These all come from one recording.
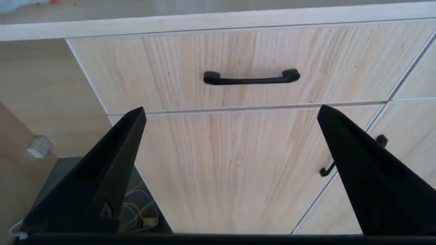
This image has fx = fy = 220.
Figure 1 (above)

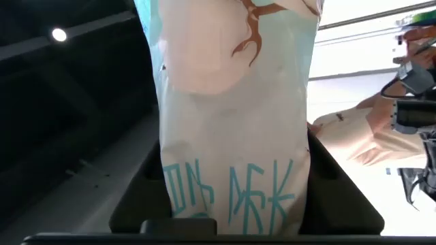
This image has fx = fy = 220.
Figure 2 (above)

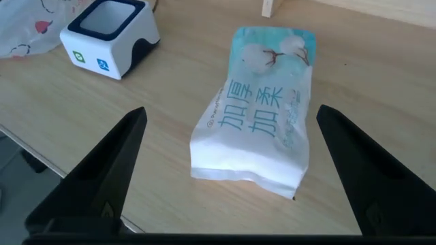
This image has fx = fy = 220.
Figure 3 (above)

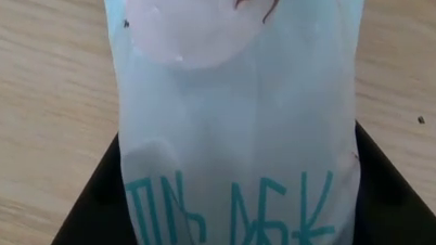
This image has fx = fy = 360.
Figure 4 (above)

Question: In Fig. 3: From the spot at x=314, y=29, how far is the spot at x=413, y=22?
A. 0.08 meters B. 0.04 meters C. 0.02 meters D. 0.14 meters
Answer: D

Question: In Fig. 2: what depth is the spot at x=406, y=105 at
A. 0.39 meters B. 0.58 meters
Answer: A

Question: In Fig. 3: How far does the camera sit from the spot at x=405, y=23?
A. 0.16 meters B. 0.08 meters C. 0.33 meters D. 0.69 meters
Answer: C

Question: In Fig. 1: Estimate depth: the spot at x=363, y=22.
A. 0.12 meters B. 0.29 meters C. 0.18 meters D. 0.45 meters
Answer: B

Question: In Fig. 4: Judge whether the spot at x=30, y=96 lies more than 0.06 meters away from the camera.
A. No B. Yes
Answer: B

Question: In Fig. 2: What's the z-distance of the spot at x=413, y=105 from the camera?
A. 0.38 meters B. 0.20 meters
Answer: A

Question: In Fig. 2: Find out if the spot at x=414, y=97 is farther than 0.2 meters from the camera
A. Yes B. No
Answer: A

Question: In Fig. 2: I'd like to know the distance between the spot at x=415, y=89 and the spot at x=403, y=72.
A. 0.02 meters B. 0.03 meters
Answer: B

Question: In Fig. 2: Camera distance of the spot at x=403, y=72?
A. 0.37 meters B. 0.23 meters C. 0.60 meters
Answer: A

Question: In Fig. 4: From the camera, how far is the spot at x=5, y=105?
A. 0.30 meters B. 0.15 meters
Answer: B

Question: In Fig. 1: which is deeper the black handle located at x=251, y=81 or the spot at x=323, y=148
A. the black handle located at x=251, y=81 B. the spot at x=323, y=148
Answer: B

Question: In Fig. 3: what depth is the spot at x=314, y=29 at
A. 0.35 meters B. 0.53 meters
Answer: A

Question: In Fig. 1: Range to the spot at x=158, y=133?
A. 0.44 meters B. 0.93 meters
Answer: A

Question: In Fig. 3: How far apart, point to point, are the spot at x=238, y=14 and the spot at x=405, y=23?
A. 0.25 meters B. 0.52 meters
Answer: A

